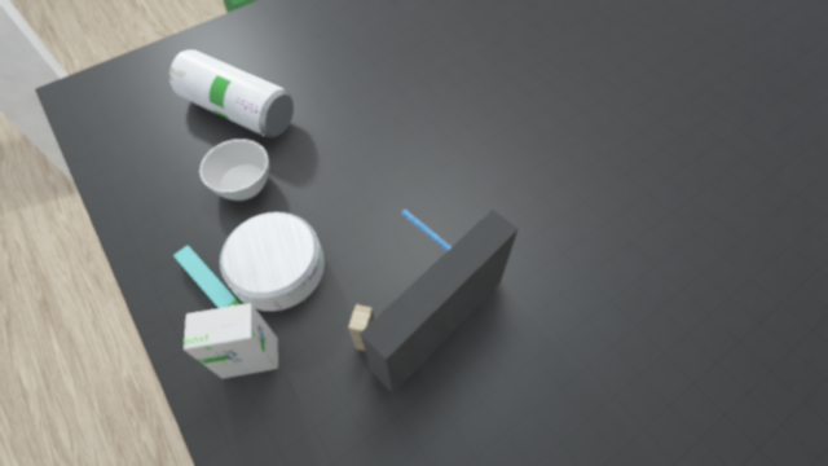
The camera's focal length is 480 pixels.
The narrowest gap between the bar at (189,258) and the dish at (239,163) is 5.7 centimetres.
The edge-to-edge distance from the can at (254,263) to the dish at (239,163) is 3.8 centimetres.
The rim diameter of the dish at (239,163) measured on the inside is 6.3 centimetres.
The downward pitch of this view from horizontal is 59 degrees.
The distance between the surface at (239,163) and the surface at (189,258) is 12.1 centimetres.
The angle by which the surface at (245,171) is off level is 1 degree.
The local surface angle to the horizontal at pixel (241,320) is 0 degrees.
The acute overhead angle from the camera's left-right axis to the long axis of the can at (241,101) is 30 degrees.
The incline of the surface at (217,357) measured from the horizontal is 90 degrees.
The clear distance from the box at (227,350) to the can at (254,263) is 2.4 centimetres.
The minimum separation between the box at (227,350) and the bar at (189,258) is 1.0 centimetres.
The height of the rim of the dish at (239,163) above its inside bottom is 2.7 centimetres.
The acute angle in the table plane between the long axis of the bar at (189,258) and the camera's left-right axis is 44 degrees.
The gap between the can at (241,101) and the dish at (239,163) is 1.9 centimetres.
